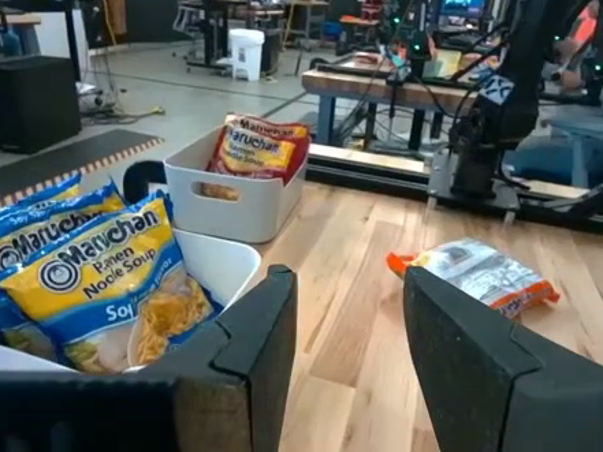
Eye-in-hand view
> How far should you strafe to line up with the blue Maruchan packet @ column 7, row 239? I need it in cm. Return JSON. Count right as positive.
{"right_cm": -20.3}
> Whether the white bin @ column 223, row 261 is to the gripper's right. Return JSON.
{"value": false}
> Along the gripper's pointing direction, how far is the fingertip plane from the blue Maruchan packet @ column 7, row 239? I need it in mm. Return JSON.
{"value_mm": 154}
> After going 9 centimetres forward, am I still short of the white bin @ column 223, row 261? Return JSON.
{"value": true}
